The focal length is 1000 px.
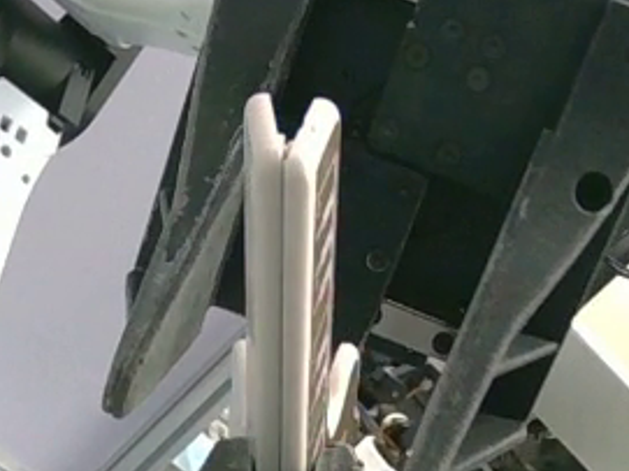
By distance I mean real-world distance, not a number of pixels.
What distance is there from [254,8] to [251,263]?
12.1 centimetres

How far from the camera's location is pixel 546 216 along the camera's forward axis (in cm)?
20.6

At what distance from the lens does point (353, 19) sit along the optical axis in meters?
0.239

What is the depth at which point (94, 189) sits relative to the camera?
2.458 feet

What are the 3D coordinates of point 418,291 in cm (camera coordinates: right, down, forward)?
(2.6, 1.4, 25.0)

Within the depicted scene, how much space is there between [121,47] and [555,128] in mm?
379

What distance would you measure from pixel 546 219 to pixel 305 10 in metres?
0.070

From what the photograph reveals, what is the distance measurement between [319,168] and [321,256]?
0.013 meters

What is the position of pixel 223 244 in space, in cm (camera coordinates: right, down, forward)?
(-1.9, 0.2, 20.7)

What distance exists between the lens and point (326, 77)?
0.781 feet

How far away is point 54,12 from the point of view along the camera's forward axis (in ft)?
1.762

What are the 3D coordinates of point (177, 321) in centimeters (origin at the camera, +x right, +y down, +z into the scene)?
(-2.6, 1.7, 19.1)

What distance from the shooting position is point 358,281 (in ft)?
0.798

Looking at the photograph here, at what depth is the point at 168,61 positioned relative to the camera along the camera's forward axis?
0.727 meters

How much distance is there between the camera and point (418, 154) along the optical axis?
236 mm

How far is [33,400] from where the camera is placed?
79.9 cm
